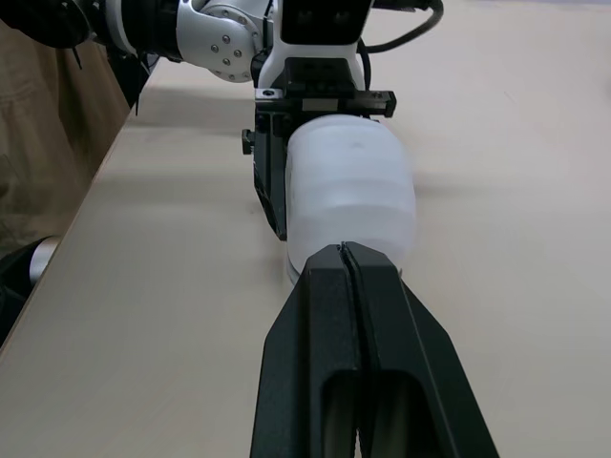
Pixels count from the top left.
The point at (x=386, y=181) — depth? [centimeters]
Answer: About 11.9 centimeters.
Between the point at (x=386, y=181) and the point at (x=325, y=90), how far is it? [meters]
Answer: About 0.093 meters.
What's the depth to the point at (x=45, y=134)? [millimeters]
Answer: About 587 millimeters.
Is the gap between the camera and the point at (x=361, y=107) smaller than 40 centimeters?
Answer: Yes.
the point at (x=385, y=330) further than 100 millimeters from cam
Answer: No.
